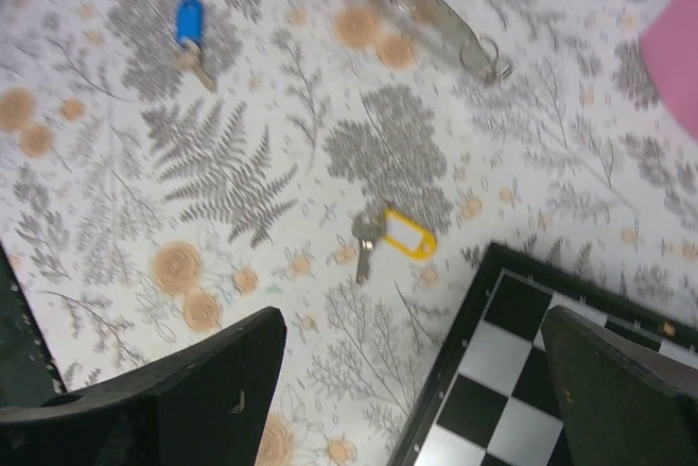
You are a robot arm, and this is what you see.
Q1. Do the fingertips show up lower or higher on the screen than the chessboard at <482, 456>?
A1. higher

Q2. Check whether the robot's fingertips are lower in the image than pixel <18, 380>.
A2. no

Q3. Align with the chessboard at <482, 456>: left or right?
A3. right

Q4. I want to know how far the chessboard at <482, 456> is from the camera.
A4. 11.0 inches

